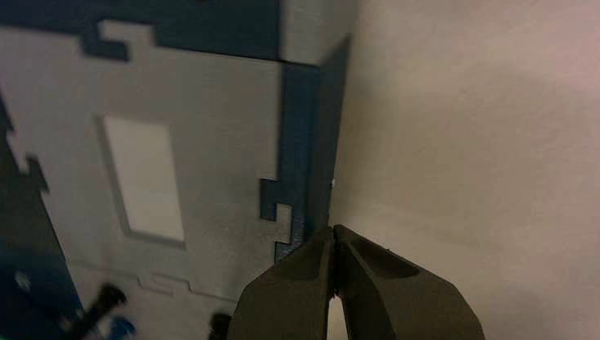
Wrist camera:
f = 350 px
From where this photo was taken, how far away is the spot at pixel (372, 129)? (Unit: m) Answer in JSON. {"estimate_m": 0.126}
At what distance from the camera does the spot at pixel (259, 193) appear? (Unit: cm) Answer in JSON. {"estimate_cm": 11.1}
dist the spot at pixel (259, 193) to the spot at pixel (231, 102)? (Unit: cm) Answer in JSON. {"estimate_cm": 3.0}
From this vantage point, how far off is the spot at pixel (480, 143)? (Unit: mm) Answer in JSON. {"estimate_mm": 118}
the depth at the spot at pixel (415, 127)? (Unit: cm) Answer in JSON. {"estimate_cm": 12.2}
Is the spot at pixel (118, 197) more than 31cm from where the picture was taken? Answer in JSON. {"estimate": false}
